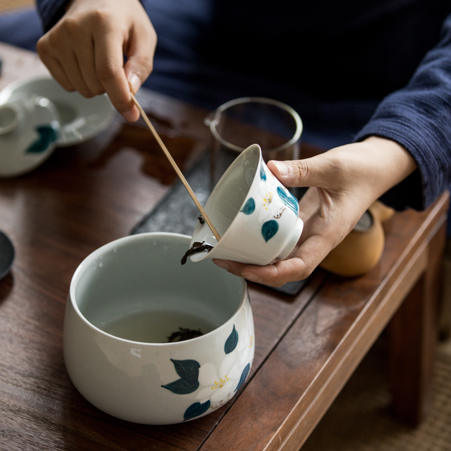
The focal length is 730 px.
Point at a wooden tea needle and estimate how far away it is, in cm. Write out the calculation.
Location: (176, 169)
Endpoints: (130, 92), (219, 239)
Span in the image = sqrt((219 - 130)**2 + (239 - 92)**2) = 172 px
Actual span ~ 11.9 cm
Distance = focal length * actual span / span in the image = 730 * 11.9 / 172 = 50.5 cm
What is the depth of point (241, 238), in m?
0.467
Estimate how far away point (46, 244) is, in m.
0.654
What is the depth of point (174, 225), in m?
0.677
